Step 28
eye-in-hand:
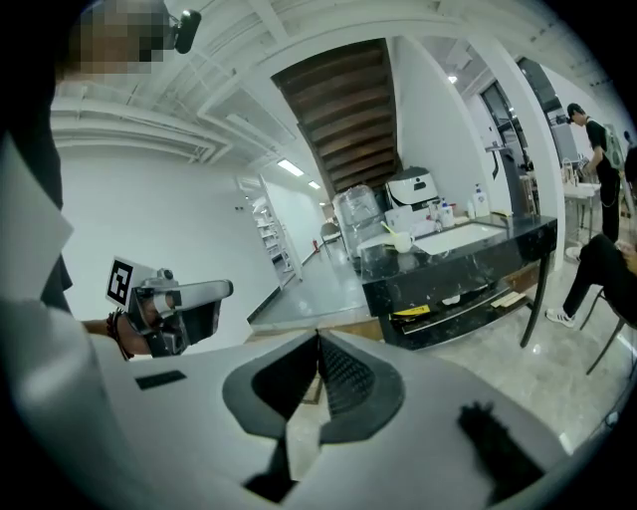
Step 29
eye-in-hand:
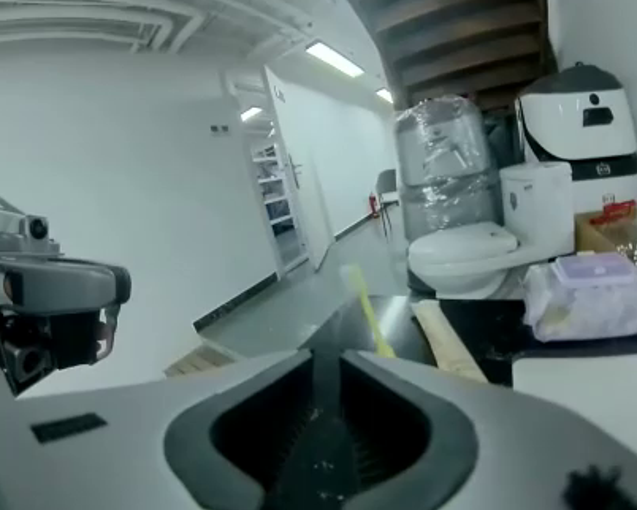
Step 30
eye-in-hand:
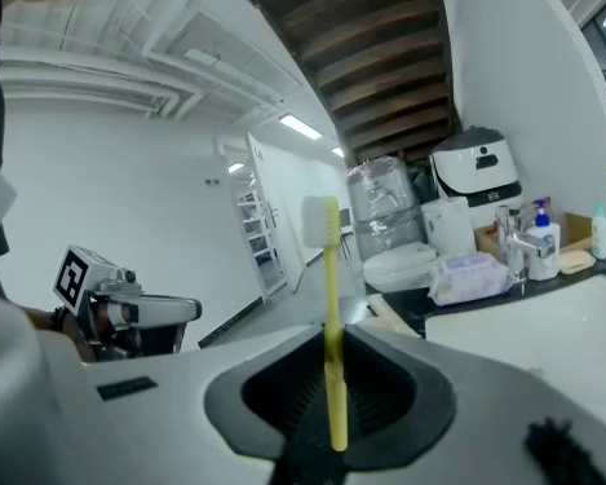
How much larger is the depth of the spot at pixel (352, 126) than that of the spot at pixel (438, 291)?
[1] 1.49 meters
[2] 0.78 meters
1
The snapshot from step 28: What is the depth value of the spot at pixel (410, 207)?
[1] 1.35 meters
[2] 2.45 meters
1
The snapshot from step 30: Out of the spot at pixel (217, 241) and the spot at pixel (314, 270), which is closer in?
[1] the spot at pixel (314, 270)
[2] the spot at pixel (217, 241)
2
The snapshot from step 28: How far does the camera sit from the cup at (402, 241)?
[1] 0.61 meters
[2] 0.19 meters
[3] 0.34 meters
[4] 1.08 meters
1
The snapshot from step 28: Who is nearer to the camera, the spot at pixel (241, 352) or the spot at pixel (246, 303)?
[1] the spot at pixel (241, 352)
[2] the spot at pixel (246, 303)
1
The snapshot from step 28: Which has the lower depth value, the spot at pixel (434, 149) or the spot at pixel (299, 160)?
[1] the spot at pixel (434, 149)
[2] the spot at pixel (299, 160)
1
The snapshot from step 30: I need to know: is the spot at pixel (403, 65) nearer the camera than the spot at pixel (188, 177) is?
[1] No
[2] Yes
2
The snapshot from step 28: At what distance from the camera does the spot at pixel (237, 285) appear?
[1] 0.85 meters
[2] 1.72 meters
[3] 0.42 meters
2
